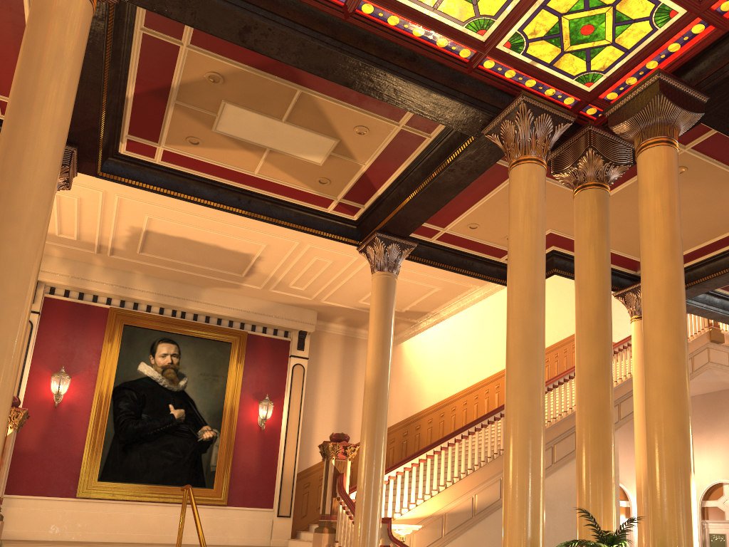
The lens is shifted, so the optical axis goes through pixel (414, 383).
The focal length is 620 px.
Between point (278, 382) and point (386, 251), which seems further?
point (278, 382)

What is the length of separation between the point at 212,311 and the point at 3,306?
8.54 meters

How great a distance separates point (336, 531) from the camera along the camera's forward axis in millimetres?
8793

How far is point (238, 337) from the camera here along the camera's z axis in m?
12.4

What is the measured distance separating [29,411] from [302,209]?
6.07m

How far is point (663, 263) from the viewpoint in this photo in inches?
206

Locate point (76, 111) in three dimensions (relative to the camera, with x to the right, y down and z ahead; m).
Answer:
(-3.44, -2.75, 6.24)

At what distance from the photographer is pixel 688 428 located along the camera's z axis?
16.2 feet

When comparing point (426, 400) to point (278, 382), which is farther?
point (426, 400)

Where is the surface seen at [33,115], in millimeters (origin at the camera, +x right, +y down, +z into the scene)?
(-2368, -1657, 3818)

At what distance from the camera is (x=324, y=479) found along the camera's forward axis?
30.0 feet

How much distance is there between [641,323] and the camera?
32.2 ft

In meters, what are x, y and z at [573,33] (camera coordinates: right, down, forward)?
(1.35, -3.05, 5.39)

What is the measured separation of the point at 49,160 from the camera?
3861 millimetres

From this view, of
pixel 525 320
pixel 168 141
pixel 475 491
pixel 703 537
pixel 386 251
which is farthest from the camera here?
pixel 703 537

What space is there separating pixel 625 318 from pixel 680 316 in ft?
45.4

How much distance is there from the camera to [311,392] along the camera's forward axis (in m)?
13.2

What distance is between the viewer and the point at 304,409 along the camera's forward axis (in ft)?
42.9

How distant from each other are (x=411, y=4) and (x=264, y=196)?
371 centimetres

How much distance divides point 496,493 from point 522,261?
5683mm

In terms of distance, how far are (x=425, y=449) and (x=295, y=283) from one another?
4.13m

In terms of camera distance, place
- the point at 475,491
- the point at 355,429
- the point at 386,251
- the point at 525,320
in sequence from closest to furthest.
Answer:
the point at 525,320
the point at 386,251
the point at 475,491
the point at 355,429
